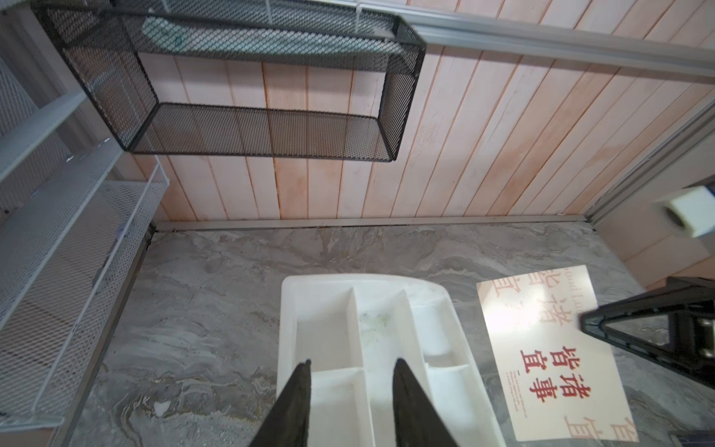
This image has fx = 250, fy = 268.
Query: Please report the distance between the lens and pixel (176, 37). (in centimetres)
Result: 23
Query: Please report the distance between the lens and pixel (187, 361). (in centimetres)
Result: 39
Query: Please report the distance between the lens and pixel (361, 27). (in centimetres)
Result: 31
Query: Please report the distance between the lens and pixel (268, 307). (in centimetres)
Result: 46
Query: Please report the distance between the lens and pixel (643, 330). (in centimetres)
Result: 19
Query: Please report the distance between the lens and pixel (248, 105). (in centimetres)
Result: 41
